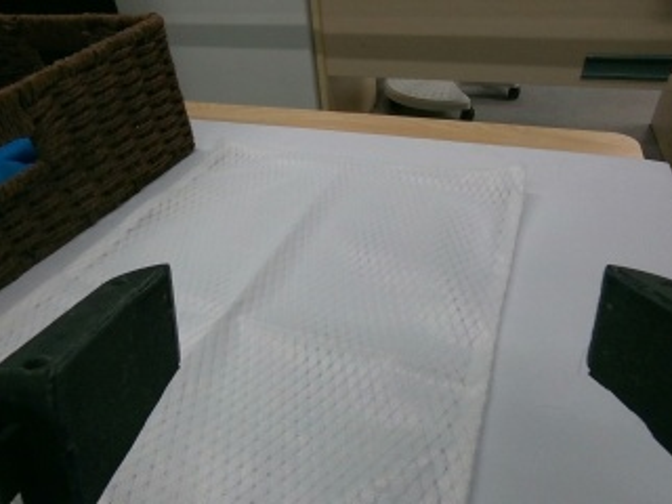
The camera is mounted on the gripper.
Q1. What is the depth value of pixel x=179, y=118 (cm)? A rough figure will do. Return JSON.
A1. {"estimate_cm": 42}

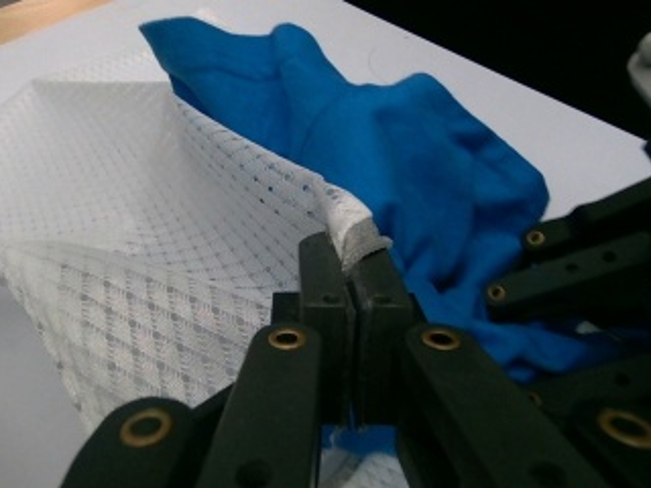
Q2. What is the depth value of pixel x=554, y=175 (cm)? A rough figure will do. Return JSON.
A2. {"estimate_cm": 29}

